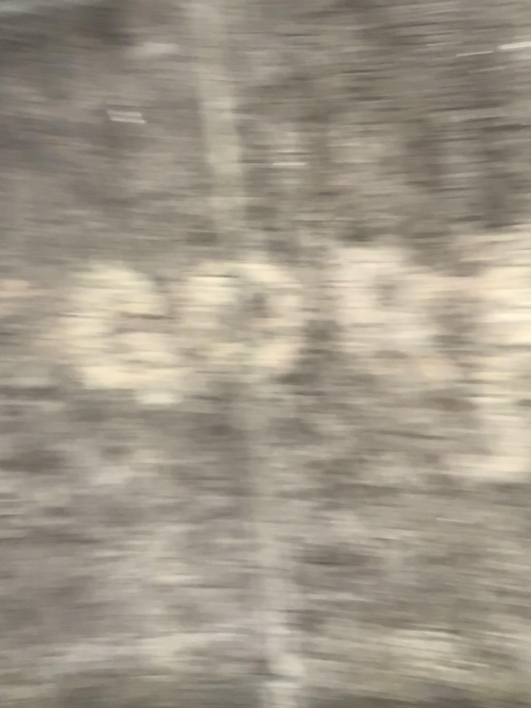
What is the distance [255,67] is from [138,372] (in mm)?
976

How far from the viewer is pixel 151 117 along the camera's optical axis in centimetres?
199

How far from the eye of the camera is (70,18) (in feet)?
6.54

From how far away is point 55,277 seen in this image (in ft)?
6.61

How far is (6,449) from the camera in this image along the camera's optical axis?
203cm

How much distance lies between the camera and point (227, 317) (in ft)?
6.51

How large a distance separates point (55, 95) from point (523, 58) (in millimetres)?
1401

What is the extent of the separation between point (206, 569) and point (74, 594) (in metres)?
0.42

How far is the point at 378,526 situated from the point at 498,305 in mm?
749

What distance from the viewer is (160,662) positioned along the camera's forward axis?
1999 millimetres

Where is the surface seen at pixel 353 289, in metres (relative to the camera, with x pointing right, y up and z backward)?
(0.26, 0.19, -1.98)

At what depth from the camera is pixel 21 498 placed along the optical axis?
2.03m

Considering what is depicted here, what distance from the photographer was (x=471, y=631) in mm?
1964

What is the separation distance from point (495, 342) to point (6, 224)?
1522mm

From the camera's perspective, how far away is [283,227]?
78.0 inches

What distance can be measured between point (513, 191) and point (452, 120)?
10.9 inches

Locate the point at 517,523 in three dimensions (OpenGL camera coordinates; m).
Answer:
(0.75, -0.50, -1.96)

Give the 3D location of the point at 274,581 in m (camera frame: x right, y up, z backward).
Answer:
(0.03, -0.69, -1.98)
